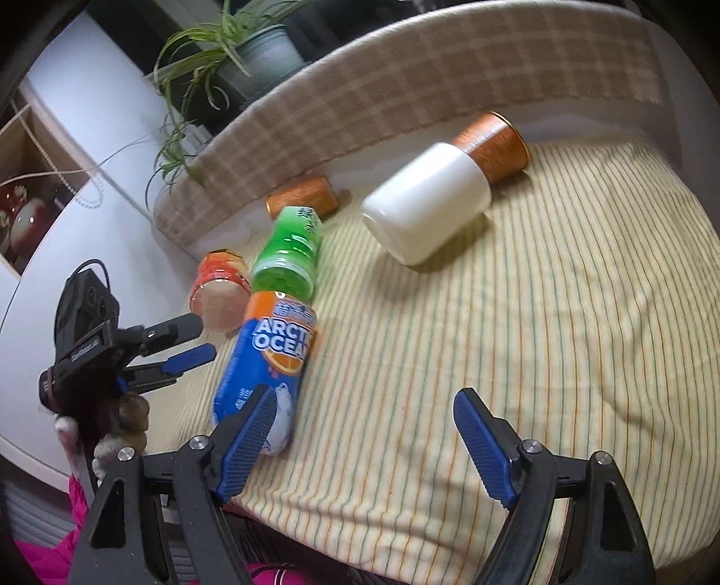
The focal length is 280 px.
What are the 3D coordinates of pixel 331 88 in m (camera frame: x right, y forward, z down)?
(-0.035, 0.249, -0.265)

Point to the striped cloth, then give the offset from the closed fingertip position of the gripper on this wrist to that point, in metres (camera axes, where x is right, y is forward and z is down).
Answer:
(563,338), offset (0.131, 0.017, -0.019)

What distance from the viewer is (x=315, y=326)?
27.0 cm

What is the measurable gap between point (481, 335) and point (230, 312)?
0.292 metres

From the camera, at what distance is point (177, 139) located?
0.308 m

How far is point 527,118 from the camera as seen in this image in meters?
0.225

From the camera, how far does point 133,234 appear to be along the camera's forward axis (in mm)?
468

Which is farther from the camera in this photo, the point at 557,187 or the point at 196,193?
the point at 196,193

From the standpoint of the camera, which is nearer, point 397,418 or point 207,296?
point 397,418

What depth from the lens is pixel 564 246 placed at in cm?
17.4

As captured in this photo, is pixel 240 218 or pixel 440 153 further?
pixel 240 218

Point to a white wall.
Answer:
(90, 189)

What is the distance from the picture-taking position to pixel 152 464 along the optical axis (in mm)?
57

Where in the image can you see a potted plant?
(252, 54)

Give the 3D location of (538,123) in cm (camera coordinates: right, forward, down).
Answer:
(21.4, 22.4, -22.8)

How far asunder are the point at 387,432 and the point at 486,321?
104 mm

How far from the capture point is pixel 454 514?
12.5 cm

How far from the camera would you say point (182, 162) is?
0.339 m

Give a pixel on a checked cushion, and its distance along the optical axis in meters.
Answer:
[405, 90], 0.238 meters

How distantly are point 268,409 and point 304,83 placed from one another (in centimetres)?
34.7

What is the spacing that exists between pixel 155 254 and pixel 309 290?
0.522m
